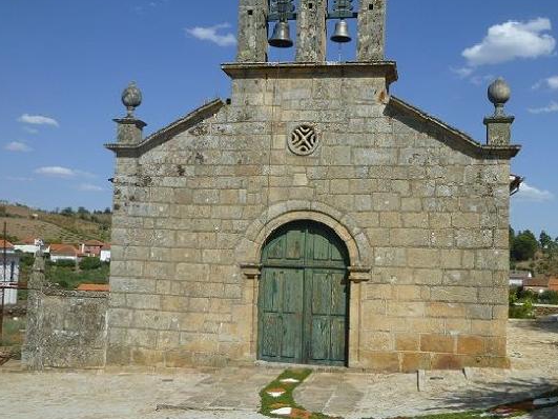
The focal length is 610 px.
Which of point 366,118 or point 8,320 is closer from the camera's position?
point 366,118

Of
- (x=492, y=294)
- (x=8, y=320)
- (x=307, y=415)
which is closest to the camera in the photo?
(x=307, y=415)

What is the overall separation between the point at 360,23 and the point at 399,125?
78.3 inches

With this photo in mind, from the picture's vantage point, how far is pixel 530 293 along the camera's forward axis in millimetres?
36073

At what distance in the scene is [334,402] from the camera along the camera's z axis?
848 centimetres

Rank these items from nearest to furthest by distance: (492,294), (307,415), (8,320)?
(307,415), (492,294), (8,320)

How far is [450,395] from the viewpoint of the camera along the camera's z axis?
8.58 m

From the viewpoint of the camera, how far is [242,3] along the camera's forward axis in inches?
452

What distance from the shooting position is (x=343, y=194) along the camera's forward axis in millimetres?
10823

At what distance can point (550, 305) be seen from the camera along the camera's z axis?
87.1 ft

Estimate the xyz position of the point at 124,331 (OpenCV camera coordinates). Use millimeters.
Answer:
(-2861, 2249, 11430)

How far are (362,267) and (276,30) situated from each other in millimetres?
4691

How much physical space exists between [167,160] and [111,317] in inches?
122

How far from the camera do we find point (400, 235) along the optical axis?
1052cm

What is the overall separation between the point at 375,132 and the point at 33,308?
705cm

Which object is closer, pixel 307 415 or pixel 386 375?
pixel 307 415

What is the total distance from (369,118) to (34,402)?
708cm

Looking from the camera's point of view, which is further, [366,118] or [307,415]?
[366,118]

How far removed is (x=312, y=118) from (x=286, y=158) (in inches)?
34.1

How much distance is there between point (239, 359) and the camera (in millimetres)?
10901

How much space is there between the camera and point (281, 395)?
348 inches

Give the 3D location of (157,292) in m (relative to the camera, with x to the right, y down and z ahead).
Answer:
(-2.25, 1.53, 11.39)

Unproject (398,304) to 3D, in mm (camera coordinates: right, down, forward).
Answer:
(2053, 1628, 10420)
